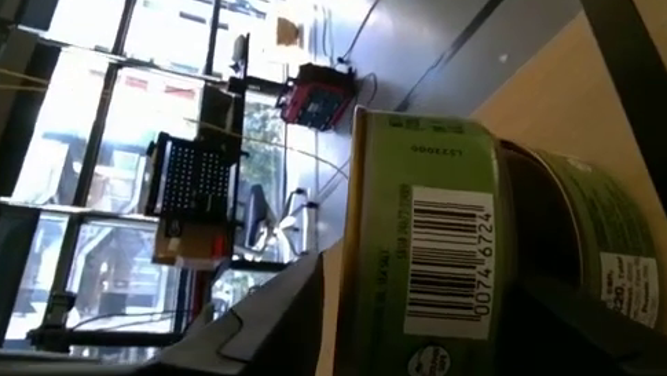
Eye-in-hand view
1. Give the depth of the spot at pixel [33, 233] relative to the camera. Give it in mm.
about 3341 mm
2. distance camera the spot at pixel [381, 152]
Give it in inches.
about 3.7 in
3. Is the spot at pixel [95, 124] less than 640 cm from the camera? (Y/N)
Y
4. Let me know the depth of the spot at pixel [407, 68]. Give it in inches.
about 94.3 in
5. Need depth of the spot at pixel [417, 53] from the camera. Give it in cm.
about 232.3 cm
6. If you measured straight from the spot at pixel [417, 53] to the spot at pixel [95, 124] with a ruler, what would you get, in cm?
about 268.2 cm
